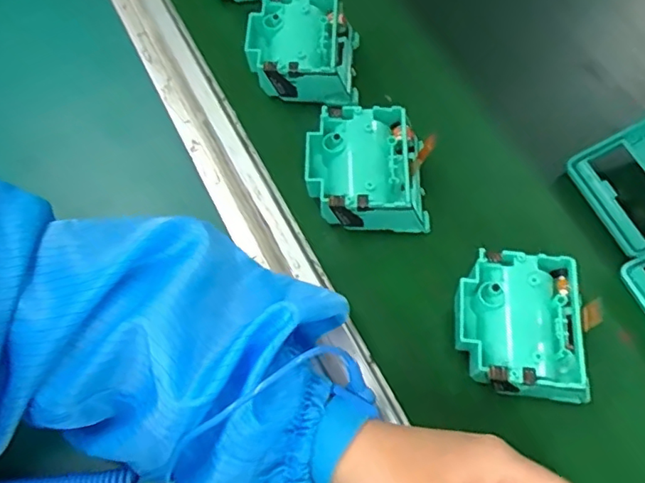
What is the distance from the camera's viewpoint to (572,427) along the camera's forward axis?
1.011 ft

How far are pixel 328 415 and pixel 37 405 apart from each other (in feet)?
0.454

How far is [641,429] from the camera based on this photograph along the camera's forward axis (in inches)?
12.14

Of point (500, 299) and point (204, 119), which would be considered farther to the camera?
point (204, 119)

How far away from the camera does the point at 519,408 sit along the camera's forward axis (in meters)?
0.311

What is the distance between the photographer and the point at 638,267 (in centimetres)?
34.2

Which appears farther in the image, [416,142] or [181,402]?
[416,142]

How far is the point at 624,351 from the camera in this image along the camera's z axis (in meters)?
0.329

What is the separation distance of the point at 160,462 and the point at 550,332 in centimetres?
20.9

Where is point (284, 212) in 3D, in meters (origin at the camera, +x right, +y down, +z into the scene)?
(-0.026, -0.019, 0.371)

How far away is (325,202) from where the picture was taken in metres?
0.339

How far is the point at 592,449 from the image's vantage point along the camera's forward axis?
30.3cm

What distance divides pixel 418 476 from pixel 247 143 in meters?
0.256

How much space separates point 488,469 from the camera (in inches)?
9.64

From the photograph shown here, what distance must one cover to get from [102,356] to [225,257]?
8.6 centimetres

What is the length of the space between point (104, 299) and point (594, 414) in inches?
10.72

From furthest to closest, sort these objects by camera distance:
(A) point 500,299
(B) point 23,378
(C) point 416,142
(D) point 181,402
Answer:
(C) point 416,142 → (A) point 500,299 → (B) point 23,378 → (D) point 181,402

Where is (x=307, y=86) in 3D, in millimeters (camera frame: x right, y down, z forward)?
(-11, -110, 392)

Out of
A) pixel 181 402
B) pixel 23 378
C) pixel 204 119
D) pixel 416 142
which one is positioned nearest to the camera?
pixel 181 402

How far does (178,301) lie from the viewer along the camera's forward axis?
0.263m

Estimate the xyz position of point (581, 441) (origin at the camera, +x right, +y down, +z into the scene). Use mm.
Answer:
(143, 110, 305)

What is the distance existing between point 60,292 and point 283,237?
146 mm
